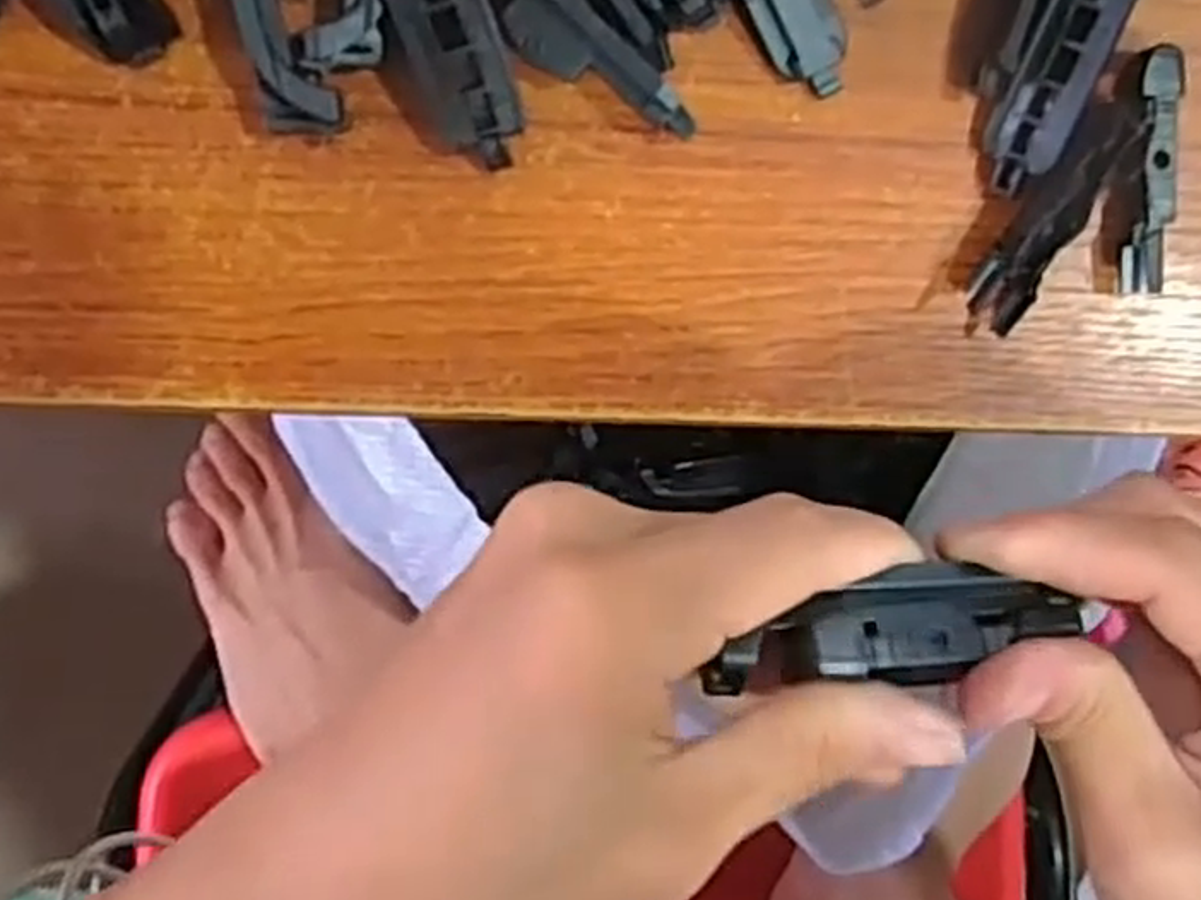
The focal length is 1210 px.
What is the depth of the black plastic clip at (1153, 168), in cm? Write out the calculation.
Edges: (1164, 43), (1142, 295)
Physical span ≈ 5.8 cm
Apparent span = sqrt((1164 - 1142)^2 + (295 - 43)^2) = 253 px
Distance = focal length * physical span / apparent span = 1210 * 5.8 / 253 = 27.7 cm
